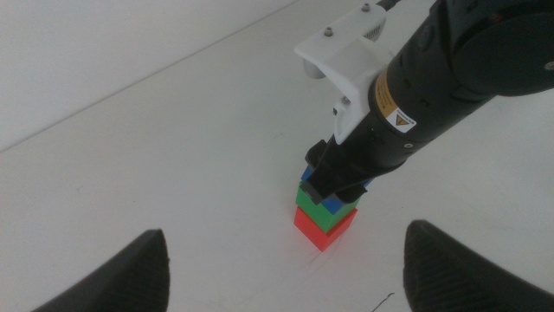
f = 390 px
For the arm to point straight at the yellow warning label at [385, 102], its up/down shift in the gripper's own frame is 1.2 centimetres up.
The along-axis distance from the fingertips to the yellow warning label at [385, 102] works out to 13.6 centimetres.
Relative to the jaws, the side-to-side position of the yellow warning label at [385, 102] is 6.3 centimetres to the right.
